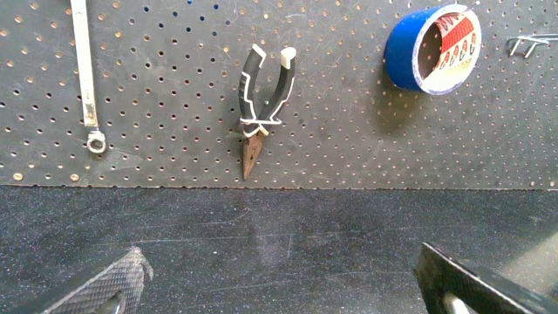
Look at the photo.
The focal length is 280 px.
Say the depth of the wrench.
roughly 27.3 cm
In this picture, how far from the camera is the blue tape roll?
roughly 34.3 cm
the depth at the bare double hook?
roughly 37.7 cm
